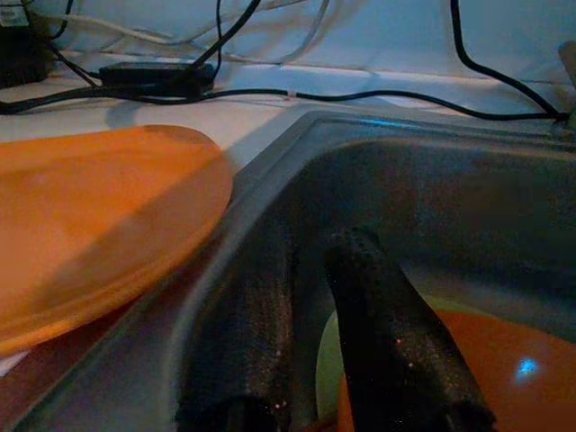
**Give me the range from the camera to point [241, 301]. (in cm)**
It's 6.6 centimetres away.

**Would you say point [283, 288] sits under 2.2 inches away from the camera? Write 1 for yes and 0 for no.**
0

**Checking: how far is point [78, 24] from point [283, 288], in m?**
Roughly 0.586 metres in a straight line.

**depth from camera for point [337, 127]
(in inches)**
I'd estimate 13.9 inches.

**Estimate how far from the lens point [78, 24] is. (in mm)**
About 499 millimetres from the camera.

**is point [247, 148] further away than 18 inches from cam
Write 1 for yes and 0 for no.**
0

